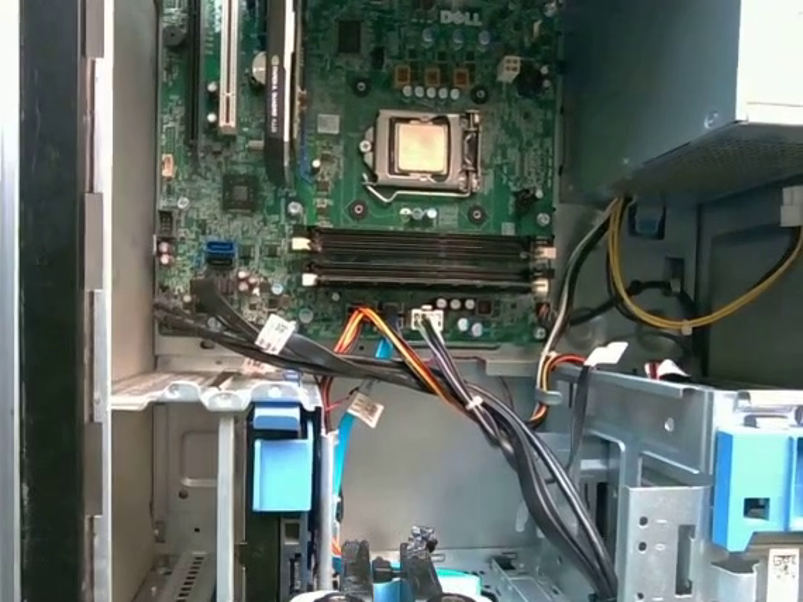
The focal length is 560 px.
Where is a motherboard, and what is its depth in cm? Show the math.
Pixel: (357, 147)
Edge pixels: (161, 165), (556, 174)
Apparent size = √((556 − 161)² + (174 − 165)²) = 395 px
Actual size ≈ 24.4 cm
Distance = focal length × actual size ÷ apparent size = 560 × 24.4 ÷ 395 = 34.6 cm
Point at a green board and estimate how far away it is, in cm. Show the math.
Pixel: (410, 50)
Edge pixels: (162, 168), (554, 174)
Apparent size = √((554 − 162)² + (174 − 168)²) = 392 px
Actual size ≈ 24.2 cm
Distance = focal length × actual size ÷ apparent size = 560 × 24.2 ÷ 392 = 34.6 cm
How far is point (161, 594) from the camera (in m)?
0.29
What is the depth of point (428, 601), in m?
0.11
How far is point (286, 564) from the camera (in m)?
0.21
